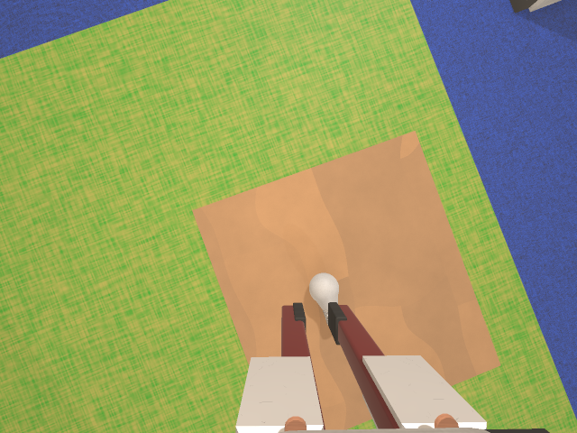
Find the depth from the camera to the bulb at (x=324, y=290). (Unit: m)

0.25

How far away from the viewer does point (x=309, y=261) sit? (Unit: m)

0.27

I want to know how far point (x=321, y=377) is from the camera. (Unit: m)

0.27

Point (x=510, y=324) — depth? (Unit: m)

0.28

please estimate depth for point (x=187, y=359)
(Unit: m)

0.27

